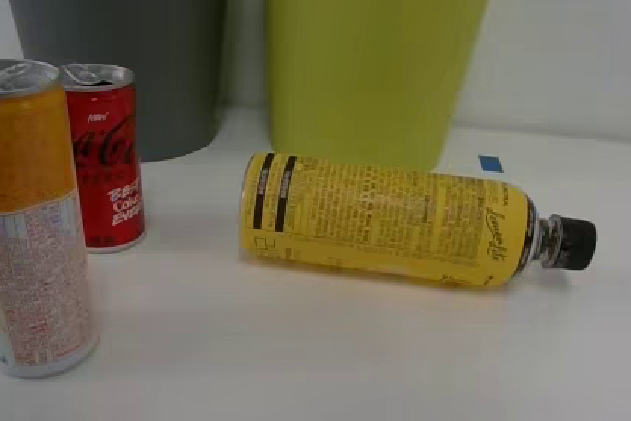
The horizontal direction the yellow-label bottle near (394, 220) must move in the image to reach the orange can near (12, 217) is left.
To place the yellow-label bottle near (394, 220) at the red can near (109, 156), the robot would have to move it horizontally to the left in the image.
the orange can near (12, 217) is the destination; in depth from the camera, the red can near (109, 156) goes closer
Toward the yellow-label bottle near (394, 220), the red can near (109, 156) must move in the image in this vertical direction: down.
